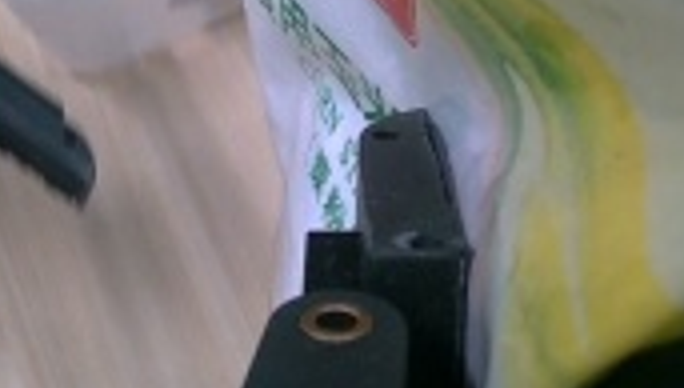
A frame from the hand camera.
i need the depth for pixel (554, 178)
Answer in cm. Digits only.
7.5
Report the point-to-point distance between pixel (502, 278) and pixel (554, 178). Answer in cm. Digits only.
1.0
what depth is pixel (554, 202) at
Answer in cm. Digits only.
7.3
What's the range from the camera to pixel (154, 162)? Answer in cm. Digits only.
30.6
